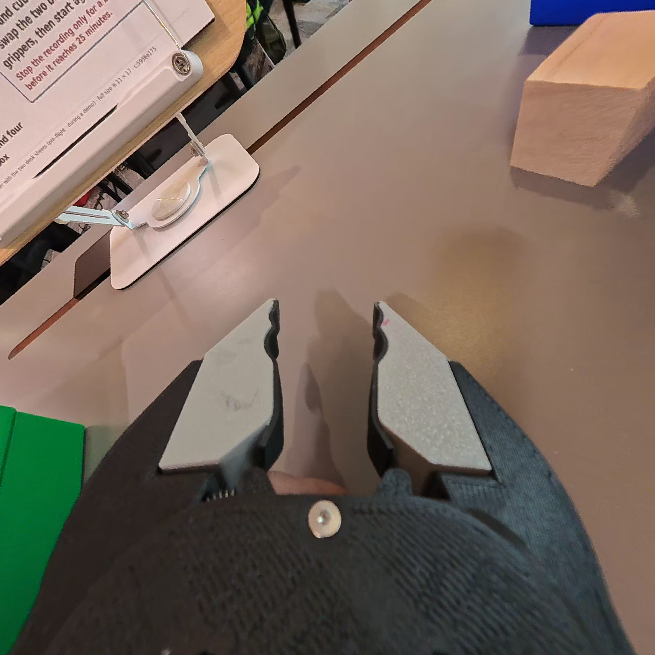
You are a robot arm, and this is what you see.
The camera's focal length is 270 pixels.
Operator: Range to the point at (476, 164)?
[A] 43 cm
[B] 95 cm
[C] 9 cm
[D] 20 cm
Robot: [D] 20 cm
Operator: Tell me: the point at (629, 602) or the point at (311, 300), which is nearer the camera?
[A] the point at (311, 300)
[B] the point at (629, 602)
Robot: [B] the point at (629, 602)
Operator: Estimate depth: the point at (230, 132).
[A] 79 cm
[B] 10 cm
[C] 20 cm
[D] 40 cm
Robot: [D] 40 cm
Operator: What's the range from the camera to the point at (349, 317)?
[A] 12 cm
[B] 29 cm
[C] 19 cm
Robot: [C] 19 cm
